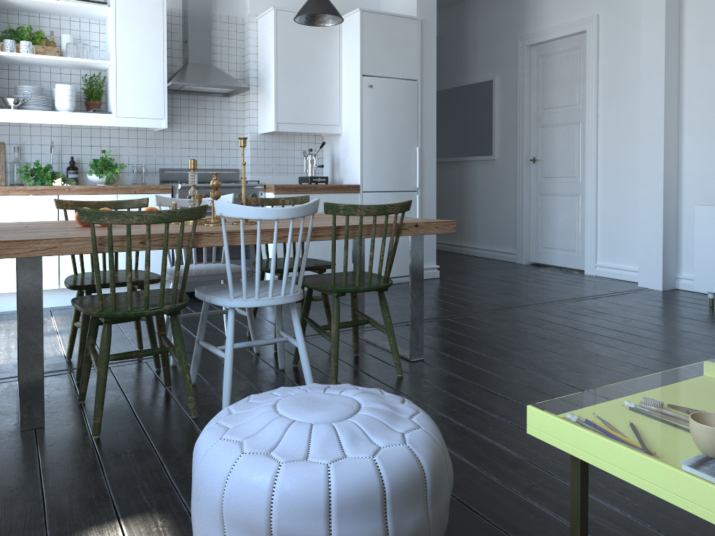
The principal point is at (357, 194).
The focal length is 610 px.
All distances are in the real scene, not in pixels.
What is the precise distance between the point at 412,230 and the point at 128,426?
146cm

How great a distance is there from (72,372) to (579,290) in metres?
3.86

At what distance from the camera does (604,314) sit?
165 inches

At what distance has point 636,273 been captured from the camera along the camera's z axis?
5.48 meters

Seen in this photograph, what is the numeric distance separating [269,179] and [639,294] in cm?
325

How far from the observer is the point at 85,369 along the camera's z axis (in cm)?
252

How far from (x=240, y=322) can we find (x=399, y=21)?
2972 mm

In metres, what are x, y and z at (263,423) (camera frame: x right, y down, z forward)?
(-0.21, 0.52, 1.38)

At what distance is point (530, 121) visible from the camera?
21.8 ft

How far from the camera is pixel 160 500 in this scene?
5.80ft

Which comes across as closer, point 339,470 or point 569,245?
point 339,470

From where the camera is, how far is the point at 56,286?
440 centimetres

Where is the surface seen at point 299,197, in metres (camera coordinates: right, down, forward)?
(-0.36, 0.02, 3.82)

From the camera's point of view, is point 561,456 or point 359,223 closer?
point 561,456

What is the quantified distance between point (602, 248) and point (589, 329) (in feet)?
7.36

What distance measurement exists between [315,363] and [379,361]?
1.07 ft

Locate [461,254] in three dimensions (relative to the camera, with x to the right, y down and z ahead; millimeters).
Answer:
(1280, 732, 7541)

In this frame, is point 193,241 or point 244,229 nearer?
point 193,241

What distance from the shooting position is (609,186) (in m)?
5.72

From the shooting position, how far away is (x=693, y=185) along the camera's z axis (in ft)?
16.5

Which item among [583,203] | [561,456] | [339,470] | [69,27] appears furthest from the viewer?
[583,203]

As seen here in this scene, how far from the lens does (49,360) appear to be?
314 cm

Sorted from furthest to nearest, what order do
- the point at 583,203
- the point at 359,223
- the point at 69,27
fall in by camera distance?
the point at 583,203
the point at 69,27
the point at 359,223
